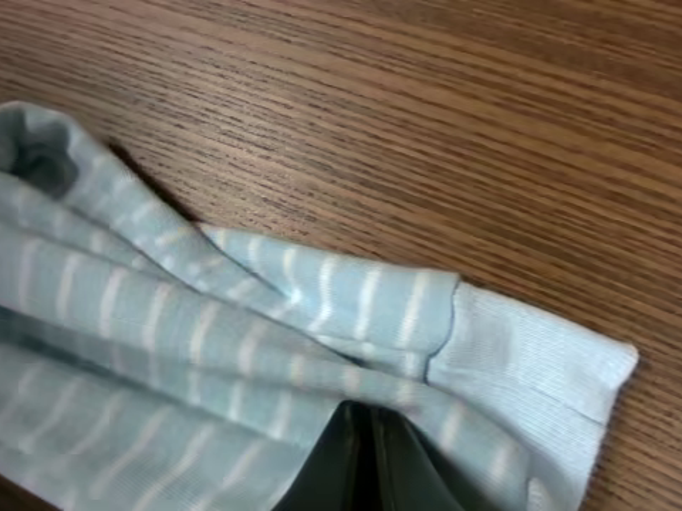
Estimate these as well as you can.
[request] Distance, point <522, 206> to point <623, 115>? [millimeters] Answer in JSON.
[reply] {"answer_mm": 28}
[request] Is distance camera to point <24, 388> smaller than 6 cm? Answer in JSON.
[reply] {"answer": false}
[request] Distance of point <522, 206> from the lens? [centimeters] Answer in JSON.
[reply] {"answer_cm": 9.6}
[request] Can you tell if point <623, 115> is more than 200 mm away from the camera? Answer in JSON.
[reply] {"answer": false}
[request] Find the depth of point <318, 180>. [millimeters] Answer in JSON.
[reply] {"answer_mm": 111}
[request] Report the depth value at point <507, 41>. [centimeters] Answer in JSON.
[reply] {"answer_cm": 10.0}
